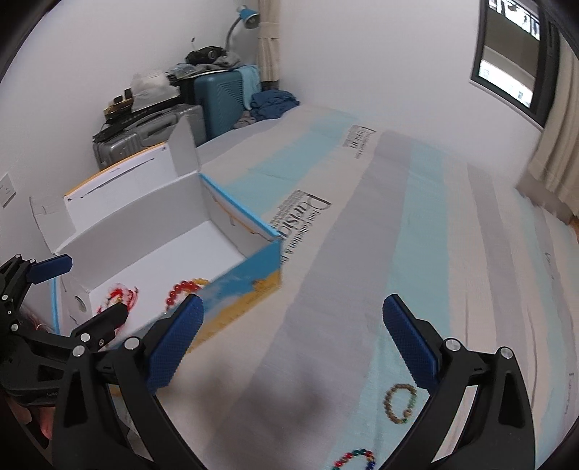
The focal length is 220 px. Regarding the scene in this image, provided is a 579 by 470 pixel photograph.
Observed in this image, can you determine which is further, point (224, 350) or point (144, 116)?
point (144, 116)

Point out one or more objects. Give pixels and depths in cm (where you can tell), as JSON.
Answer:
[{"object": "striped sheet", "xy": [415, 216], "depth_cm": 54.4}, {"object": "brown bead bracelet", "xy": [400, 403]}, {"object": "multicoloured bead bracelet", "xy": [355, 457]}]

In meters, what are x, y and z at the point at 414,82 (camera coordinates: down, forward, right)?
(-0.715, 0.745, 0.555)

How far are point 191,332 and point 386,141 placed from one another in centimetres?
98.2

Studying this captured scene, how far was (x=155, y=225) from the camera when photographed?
366mm

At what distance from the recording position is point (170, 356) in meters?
0.071

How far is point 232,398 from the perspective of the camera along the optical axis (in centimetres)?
22.9

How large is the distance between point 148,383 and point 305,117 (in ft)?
3.539

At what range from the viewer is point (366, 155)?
0.772 meters

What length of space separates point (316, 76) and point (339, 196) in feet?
2.638

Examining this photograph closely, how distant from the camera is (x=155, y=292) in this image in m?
0.324

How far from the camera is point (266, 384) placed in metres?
0.250

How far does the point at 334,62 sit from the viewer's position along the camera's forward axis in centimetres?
84.4

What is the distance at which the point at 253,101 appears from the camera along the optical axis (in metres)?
0.950

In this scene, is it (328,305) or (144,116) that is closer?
(328,305)

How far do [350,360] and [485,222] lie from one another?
0.689 meters

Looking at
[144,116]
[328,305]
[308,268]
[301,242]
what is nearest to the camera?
[328,305]

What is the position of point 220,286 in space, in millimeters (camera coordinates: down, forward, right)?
(59, 239, -85)
